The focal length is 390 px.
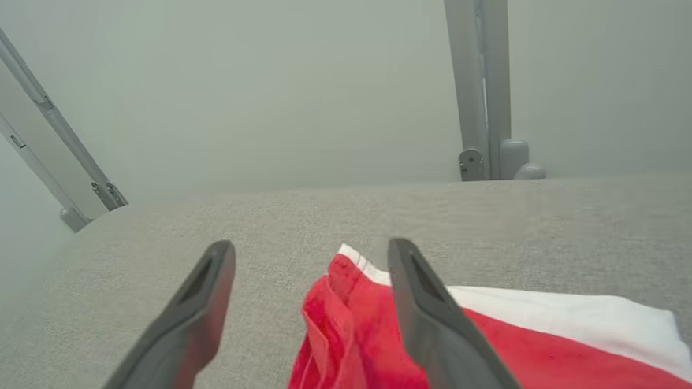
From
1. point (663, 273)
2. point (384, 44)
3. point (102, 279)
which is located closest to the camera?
point (663, 273)

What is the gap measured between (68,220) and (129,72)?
0.468 metres

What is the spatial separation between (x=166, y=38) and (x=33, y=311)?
0.469 meters

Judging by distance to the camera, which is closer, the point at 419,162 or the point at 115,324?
the point at 115,324

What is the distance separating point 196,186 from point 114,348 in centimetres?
60.3

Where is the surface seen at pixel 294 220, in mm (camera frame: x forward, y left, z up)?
(363, 49, -25)

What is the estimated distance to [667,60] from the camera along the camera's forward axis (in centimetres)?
48.9

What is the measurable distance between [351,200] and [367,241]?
0.069m

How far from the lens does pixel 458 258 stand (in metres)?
0.273

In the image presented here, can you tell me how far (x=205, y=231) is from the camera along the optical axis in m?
0.388

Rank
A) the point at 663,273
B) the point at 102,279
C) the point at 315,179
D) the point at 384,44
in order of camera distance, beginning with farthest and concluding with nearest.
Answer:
the point at 315,179 → the point at 384,44 → the point at 102,279 → the point at 663,273

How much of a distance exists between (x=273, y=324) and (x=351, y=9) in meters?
0.436

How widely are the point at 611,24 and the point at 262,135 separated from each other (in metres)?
0.516

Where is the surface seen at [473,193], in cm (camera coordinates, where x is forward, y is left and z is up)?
(33.4, -10.3, 0.0)

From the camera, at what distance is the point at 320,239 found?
1.073 feet

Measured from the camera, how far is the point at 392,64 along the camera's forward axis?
0.573 meters

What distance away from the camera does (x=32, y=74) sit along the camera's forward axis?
786 millimetres

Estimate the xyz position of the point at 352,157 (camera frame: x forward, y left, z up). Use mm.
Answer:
(705, -10, 64)

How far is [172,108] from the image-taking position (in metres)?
0.725

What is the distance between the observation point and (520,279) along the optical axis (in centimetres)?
24.7

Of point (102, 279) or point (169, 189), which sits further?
point (169, 189)

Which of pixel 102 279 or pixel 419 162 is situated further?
pixel 419 162

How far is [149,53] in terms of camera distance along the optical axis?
65.6cm
